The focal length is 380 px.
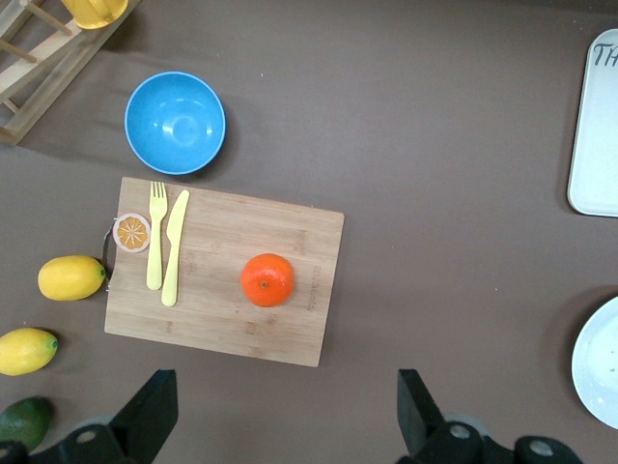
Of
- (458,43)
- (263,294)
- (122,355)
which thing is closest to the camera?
(263,294)

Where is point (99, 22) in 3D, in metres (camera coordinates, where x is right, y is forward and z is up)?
(-0.268, 0.469, 0.270)

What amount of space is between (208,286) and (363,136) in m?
0.32

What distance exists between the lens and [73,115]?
547 mm

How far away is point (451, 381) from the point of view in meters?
0.58

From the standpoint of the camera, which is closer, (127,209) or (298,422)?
(127,209)

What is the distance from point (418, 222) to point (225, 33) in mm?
396

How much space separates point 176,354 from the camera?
0.58 metres

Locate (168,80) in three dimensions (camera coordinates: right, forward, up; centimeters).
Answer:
(-19.4, 50.3, 21.0)

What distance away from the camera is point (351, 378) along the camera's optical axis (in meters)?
0.58

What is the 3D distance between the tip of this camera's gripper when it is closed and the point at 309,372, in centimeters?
44.3

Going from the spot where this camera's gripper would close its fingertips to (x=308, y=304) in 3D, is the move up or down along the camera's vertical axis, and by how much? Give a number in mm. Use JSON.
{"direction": "down", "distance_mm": 39}

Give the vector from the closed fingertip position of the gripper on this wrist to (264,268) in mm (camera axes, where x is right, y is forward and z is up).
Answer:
(-54, 341, 19)

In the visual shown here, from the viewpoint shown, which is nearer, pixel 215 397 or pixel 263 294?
pixel 263 294

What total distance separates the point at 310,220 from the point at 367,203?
0.294ft

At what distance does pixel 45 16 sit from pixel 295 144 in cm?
35.2

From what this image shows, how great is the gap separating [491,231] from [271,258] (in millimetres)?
333

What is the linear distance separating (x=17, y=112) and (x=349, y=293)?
544 millimetres

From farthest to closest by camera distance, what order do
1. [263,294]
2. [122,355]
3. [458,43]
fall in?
1. [122,355]
2. [458,43]
3. [263,294]

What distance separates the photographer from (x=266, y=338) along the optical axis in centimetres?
56.6

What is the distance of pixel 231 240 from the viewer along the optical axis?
553 mm

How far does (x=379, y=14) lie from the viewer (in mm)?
537

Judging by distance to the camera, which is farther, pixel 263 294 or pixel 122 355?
pixel 122 355

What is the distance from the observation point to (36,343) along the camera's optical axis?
1.749ft

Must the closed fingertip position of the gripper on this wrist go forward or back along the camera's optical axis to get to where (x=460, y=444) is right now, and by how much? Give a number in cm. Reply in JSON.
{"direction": "back", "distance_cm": 6.6}

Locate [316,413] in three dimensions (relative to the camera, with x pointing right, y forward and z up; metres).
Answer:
(0.007, 0.586, -0.278)

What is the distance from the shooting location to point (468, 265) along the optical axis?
1.863ft
